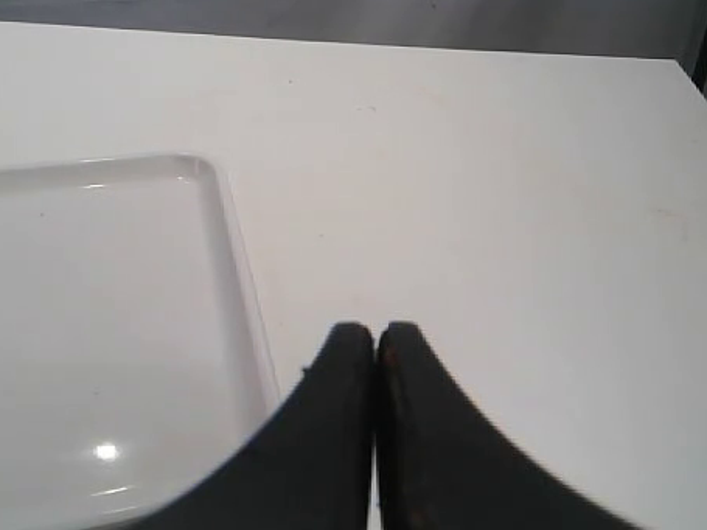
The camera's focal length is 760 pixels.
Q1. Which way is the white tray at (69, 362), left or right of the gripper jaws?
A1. left

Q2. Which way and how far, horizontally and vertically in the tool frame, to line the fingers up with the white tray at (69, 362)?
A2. left 134 mm / down 118 mm

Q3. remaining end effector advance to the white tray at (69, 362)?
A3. 207 mm

